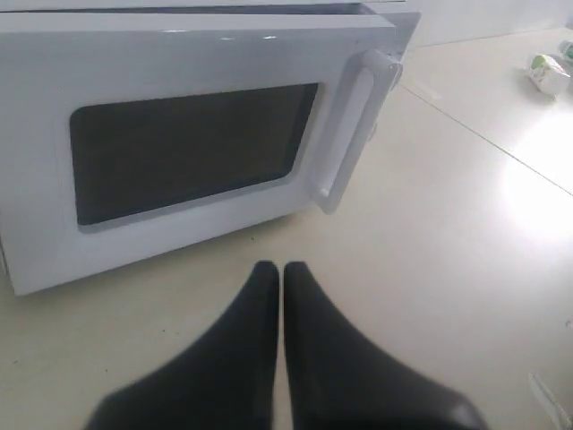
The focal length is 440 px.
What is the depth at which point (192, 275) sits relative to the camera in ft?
1.507

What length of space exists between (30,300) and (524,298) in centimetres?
54.1

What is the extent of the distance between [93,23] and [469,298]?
18.72 inches

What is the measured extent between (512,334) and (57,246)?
0.474 meters

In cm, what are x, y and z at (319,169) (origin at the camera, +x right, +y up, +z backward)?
(3.9, 2.9, -50.6)

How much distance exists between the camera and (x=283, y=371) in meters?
0.097

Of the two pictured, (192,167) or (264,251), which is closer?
(192,167)

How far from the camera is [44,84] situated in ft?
0.882

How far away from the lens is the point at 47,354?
0.368 m

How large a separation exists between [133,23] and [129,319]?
25.9cm

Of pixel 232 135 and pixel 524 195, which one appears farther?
pixel 524 195

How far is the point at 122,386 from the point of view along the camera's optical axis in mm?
362

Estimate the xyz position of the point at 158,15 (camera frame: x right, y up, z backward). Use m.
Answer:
(-0.085, 0.121, -0.299)

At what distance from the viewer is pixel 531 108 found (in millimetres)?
1002

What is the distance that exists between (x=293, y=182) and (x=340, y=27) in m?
0.190

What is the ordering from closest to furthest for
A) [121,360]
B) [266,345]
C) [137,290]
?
[266,345] → [121,360] → [137,290]

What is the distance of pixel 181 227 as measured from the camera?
0.441m

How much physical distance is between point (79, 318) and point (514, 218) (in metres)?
0.598

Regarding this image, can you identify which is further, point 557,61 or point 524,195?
point 557,61

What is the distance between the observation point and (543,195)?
28.96 inches

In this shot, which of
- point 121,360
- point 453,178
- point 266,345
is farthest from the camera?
point 453,178

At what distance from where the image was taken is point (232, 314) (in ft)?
0.279

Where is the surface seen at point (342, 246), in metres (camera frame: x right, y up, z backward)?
(0.070, -0.063, -0.539)
